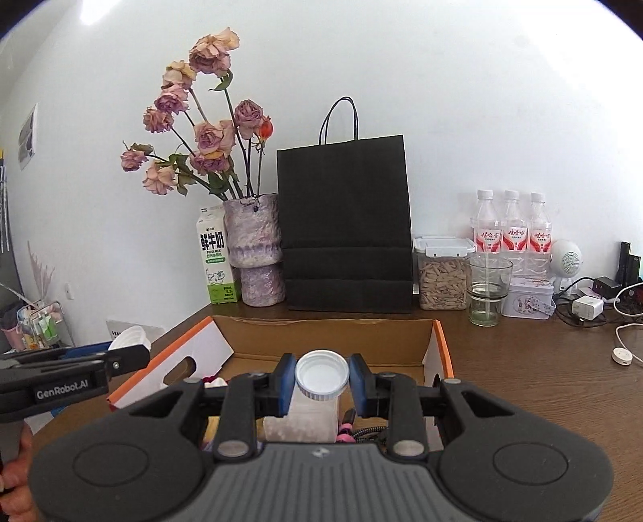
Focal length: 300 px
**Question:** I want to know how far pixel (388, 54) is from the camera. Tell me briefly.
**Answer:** 48.4 centimetres, roughly.

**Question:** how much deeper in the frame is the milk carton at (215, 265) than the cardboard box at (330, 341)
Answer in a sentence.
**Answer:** It's 27.0 centimetres deeper.

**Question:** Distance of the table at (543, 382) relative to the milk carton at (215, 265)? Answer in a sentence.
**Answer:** I'd say 67.8 centimetres.

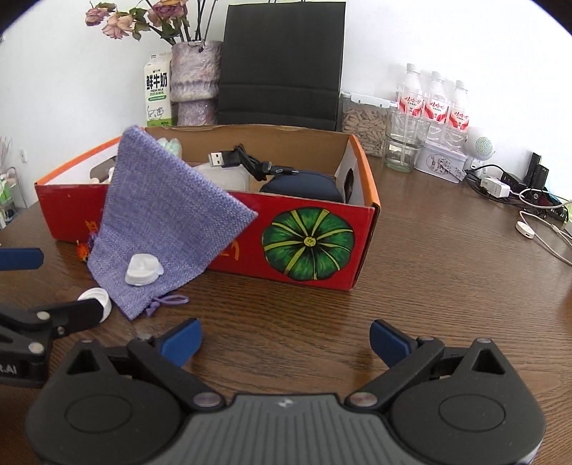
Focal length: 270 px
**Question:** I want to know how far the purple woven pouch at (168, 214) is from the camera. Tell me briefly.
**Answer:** 15.8 centimetres, roughly.

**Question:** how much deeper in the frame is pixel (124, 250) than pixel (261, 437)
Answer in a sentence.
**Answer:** It's 14.3 centimetres deeper.

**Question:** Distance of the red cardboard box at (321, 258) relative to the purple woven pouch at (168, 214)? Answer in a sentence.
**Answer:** I'd say 10.4 centimetres.

